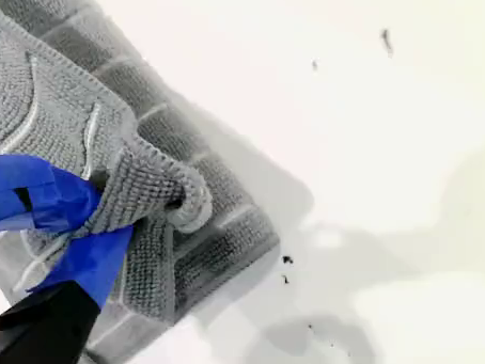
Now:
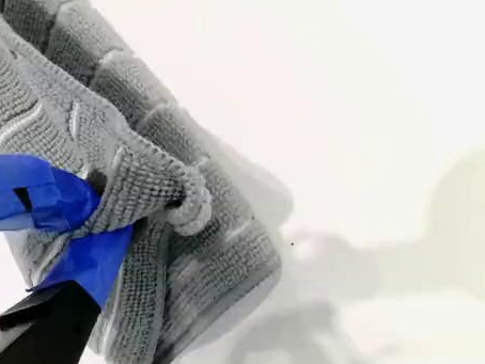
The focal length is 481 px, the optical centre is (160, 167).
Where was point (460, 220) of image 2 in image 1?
[287, 325]
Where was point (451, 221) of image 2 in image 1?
[281, 326]
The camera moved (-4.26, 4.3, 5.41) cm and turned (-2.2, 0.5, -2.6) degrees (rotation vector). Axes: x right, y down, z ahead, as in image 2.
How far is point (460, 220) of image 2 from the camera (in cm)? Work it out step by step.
In image 1: (287, 325)
Lens distortion: small
Corrected for the turn = (287, 325) rotated by (2.2, -0.5, 2.6) degrees = (274, 310)
Disparity in x = 274 - 460 = -186 px
Pixels from centre = 274 - 160 = 114 px
Depth = (focal length * move right - pixels from centre * move ahead) / disparity = (481 * (-4.26) - 114 * 5.41) / (-186) = (-2049.06 - 616.74) / (-186) = -2665.8 / (-186) = 14.3 cm
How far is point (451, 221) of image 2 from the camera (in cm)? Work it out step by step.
In image 1: (281, 326)
Lens distortion: small
Corrected for the turn = (281, 326) rotated by (2.2, -0.5, 2.6) degrees = (268, 311)
Disparity in x = 268 - 451 = -183 px
Pixels from centre = 268 - 160 = 108 px
Depth = (focal length * move right - pixels from centre * move ahead) / disparity = (481 * (-4.26) - 108 * 5.41) / (-183) = (-2049.06 - 584.28) / (-183) = -2633.34 / (-183) = 14.4 cm
